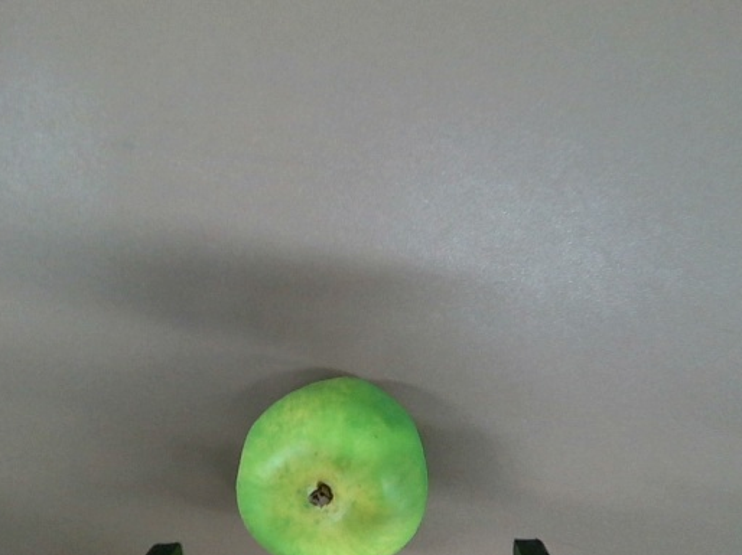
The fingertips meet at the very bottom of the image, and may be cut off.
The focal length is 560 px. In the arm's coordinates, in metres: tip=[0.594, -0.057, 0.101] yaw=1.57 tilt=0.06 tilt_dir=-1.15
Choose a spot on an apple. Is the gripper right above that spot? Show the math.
Apple: at (332, 469)
Going straight down, the gripper lands at: (359, 504)
Offset right in the image ≈ -0.010 m
Offset up in the image ≈ 0.012 m
Image right, in the arm's axes = (cos(yaw), sin(yaw)) = (cos(1.57), sin(1.57)) = (0.001, 1.000)
Image up, in the arm's axes = (-sin(yaw), cos(yaw)) = (-1.000, 0.001)
Move = offset right · image right + offset up · image up = -0.010 · (0.001, 1.000) + 0.012 · (-1.000, 0.001) = (-0.012, -0.010) m
New position = tip + move = (0.594, -0.057) + (-0.012, -0.010) = (0.582, -0.067) m
Distance to move = √((-0.012)² + (-0.010)²) = 0.016 m
Lined up (within 0.02 m)? 0.016 < 0.02, so yes
